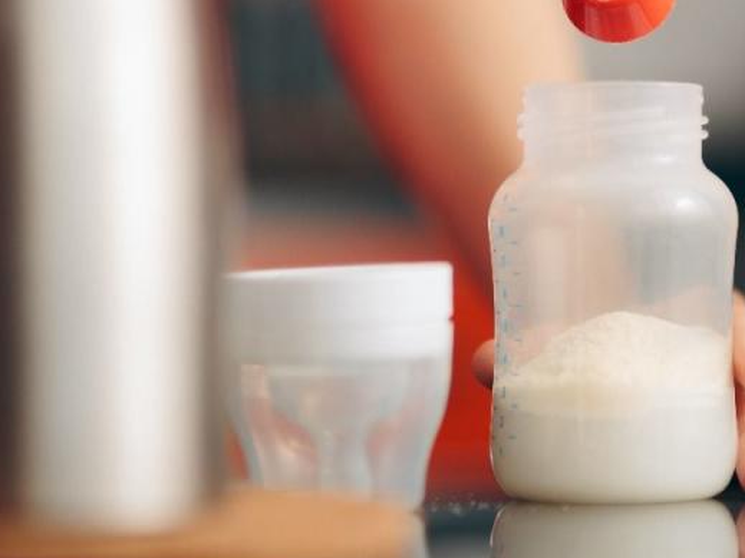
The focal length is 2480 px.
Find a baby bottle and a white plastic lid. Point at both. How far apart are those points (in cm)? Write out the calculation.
Baby bottle: pixel (612, 300), depth ≈ 75.1 cm
White plastic lid: pixel (339, 313), depth ≈ 70.4 cm
Difference in the image plane ≈ 7.7 cm
Depth difference = 75.1 - 70.4 = 4.7 cm
Straight-line distance = √(difference in the image plane² + depth difference²) = √(7.7² + 4.7²) = 9.0 cm
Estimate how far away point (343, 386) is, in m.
0.727
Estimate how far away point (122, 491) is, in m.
0.586
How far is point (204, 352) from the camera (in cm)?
60.6
